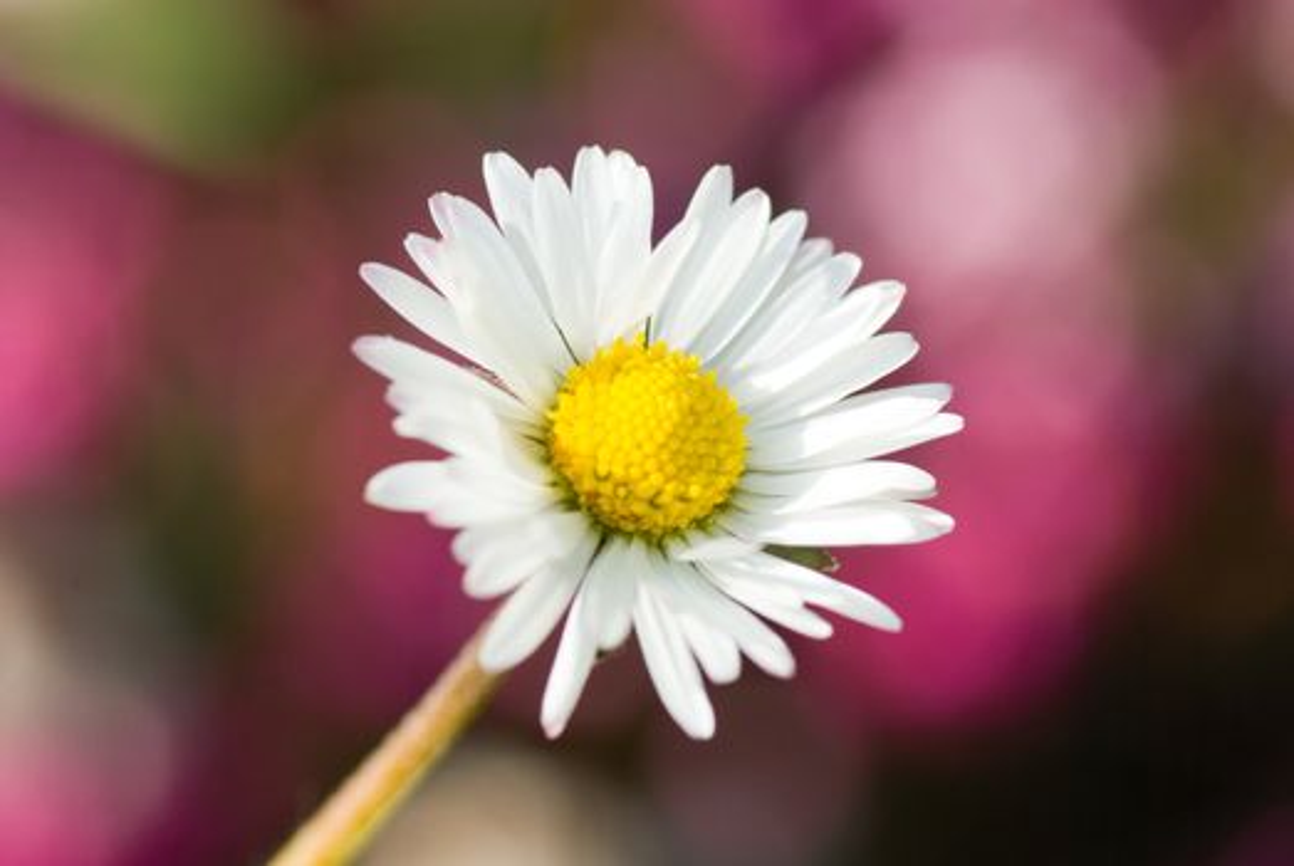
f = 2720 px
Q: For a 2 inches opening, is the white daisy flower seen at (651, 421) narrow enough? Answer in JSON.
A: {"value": true}
